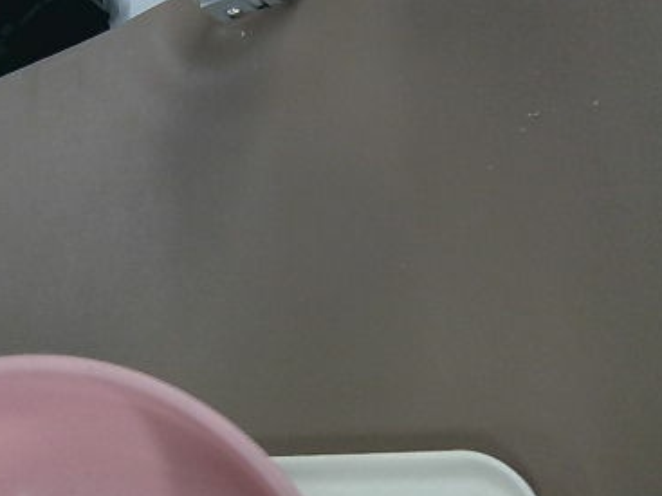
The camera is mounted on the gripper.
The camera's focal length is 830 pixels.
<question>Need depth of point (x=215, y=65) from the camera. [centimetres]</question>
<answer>Its depth is about 49.5 centimetres.</answer>
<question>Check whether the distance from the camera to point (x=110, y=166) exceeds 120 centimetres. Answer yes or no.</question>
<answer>no</answer>
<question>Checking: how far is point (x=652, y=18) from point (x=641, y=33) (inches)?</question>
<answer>They're about 0.3 inches apart.</answer>
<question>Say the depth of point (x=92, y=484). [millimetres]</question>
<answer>Close to 198 millimetres.</answer>
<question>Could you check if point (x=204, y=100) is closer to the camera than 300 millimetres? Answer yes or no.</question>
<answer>no</answer>
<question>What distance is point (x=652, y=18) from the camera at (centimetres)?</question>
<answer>Its depth is about 36.9 centimetres.</answer>
